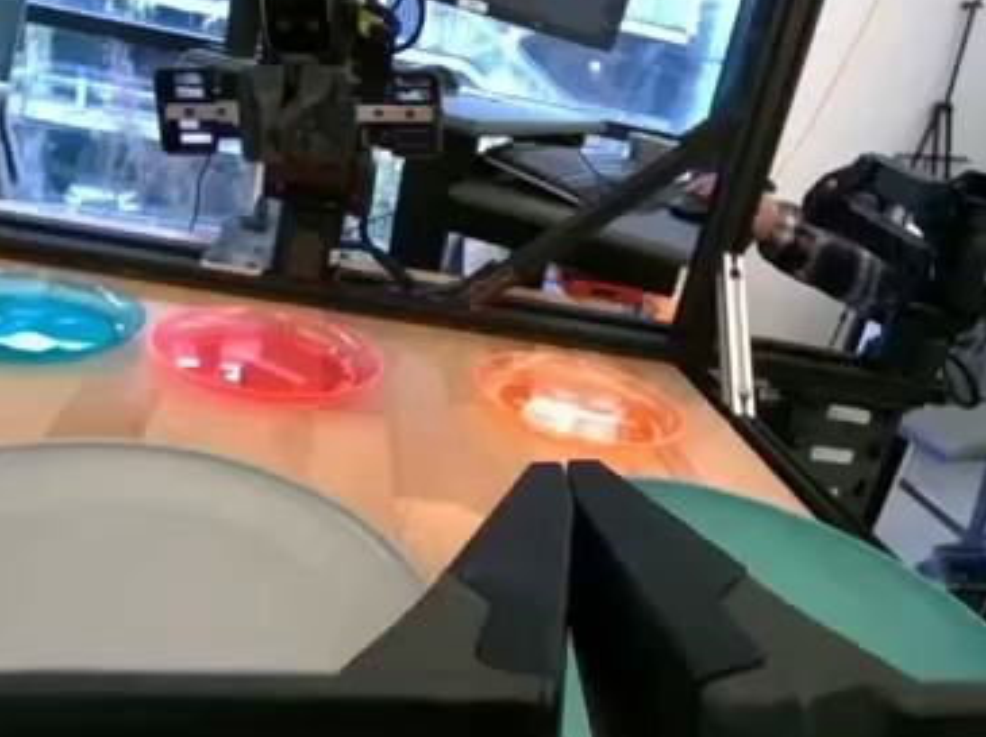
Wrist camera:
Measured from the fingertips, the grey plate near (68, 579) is 31.9 cm away.
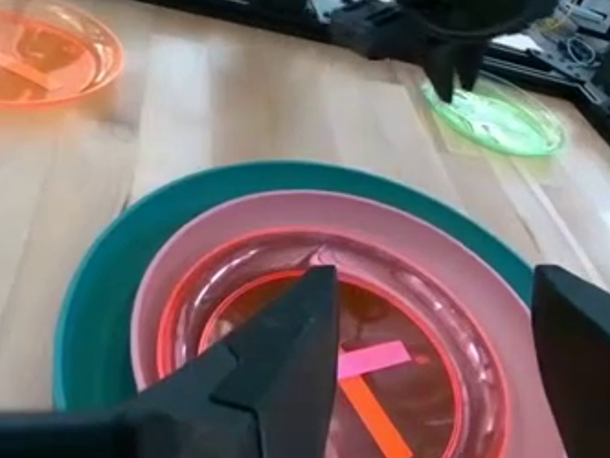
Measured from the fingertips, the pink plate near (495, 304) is 21.3 cm away.
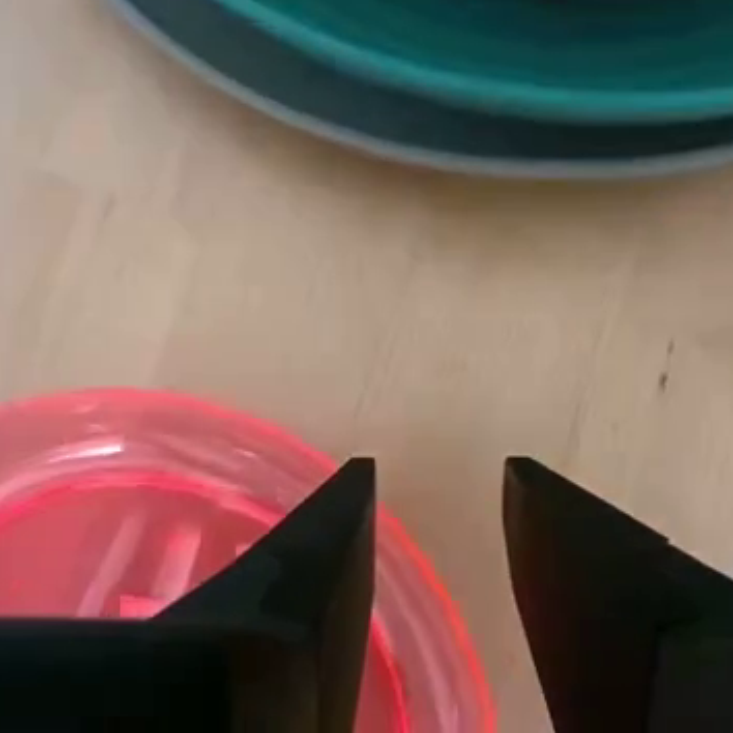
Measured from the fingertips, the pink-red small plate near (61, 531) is 9.2 cm away.
